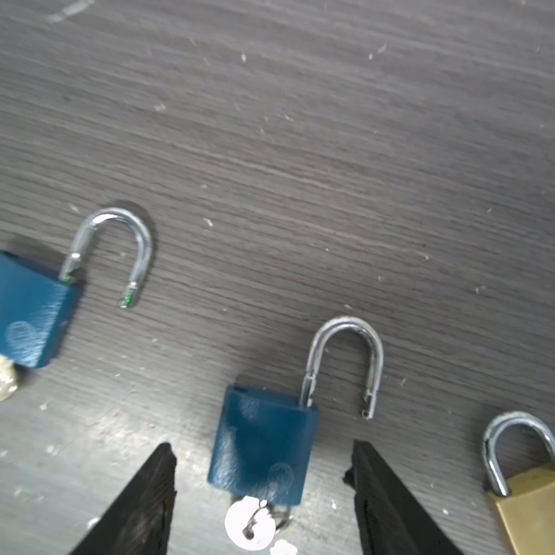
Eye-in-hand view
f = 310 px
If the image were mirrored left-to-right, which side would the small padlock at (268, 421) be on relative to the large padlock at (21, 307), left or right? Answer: Left
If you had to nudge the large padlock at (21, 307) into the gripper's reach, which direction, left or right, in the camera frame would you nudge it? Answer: Right
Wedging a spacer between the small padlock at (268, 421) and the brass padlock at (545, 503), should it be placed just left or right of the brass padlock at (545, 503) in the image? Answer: Left
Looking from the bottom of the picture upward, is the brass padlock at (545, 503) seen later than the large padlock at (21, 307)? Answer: No
